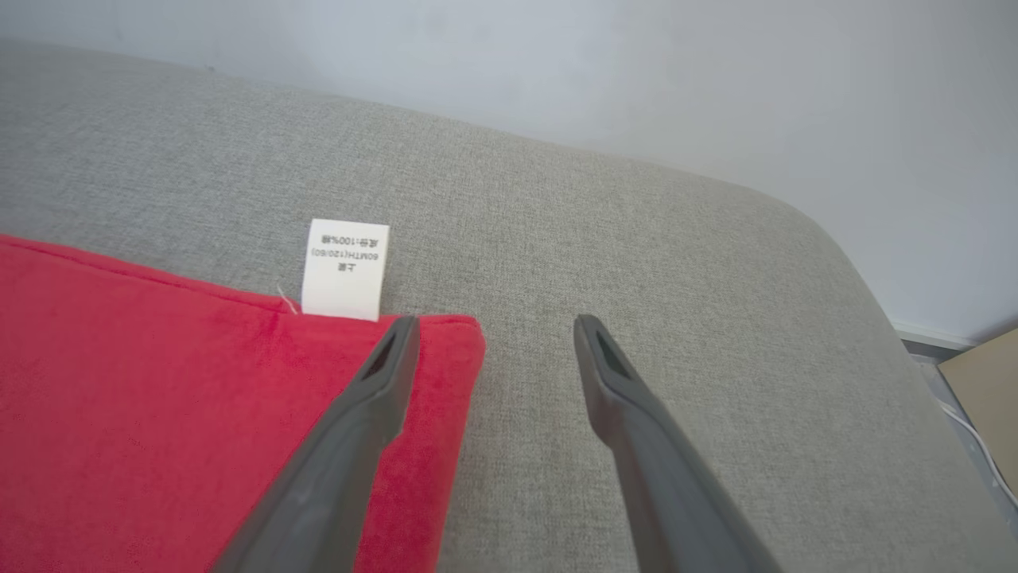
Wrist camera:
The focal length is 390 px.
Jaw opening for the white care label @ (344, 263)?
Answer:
1.0 inches.
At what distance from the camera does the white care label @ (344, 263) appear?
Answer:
5.1 inches.
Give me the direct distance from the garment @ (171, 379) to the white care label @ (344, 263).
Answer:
2.4 inches.
